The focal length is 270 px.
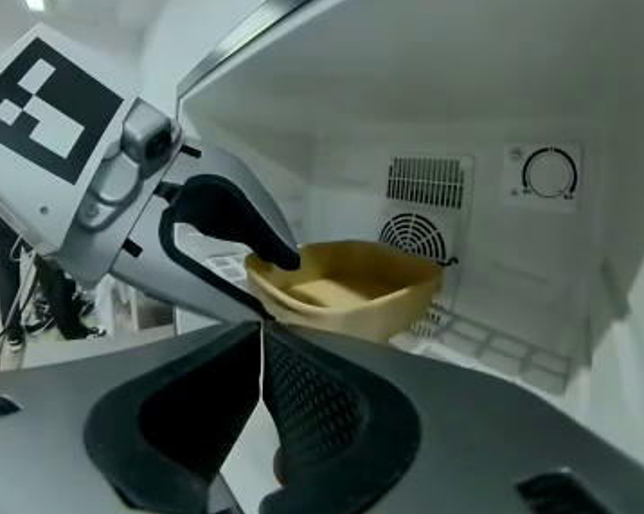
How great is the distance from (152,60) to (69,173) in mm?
3283

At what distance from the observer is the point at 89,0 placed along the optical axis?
1519 mm

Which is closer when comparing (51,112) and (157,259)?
(51,112)

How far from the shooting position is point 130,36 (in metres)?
2.387

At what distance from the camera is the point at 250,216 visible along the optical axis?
0.541 feet

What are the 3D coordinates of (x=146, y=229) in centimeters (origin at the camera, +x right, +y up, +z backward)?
(-9.1, 1.1, -12.4)

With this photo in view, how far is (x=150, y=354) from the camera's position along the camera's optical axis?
77 mm

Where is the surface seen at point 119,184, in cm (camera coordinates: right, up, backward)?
(-9.5, 3.0, -10.3)

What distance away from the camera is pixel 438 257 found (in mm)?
284

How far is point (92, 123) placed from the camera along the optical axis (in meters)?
0.079

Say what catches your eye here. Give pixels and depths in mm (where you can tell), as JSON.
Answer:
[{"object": "dial", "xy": [547, 173]}, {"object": "container", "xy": [355, 279]}, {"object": "fan vent", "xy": [420, 238], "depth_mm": 297}]

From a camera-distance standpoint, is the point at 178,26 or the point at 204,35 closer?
the point at 204,35

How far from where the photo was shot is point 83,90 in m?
0.072

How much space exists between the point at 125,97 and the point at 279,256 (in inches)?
5.19

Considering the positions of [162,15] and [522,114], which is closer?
[522,114]

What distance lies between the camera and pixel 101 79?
0.257 feet

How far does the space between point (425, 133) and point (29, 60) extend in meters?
0.322

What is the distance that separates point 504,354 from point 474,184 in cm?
16.4
